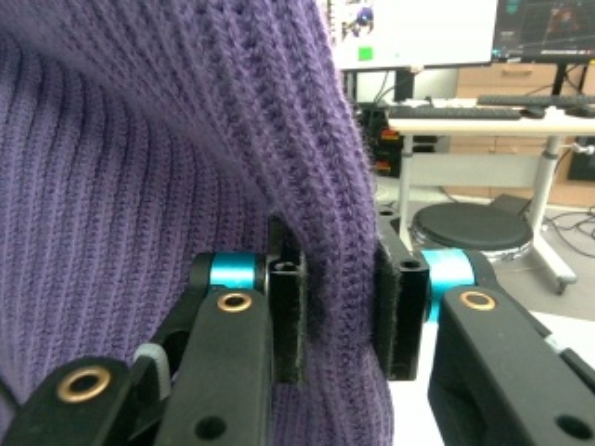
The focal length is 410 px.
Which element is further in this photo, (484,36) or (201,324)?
(484,36)

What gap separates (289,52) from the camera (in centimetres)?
7.6

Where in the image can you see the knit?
[341, 279]

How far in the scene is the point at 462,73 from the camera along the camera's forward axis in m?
2.27

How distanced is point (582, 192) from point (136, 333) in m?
2.71

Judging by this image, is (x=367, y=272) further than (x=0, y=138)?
No

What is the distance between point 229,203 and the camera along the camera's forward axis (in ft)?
0.36

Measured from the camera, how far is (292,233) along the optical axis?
88 mm

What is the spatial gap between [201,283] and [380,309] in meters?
0.04

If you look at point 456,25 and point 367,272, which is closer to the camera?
point 367,272

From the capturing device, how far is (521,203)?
81.43 inches

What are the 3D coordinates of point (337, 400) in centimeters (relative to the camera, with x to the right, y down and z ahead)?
(0.9, 3.9, 8.9)

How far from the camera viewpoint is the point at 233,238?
11.3 centimetres

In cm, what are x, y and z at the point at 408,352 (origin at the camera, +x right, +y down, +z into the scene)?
(2.3, 2.7, 8.5)

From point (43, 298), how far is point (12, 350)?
3.1 centimetres

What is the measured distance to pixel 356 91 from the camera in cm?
306.6

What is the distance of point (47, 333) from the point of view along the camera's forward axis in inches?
5.30

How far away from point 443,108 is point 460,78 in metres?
0.97
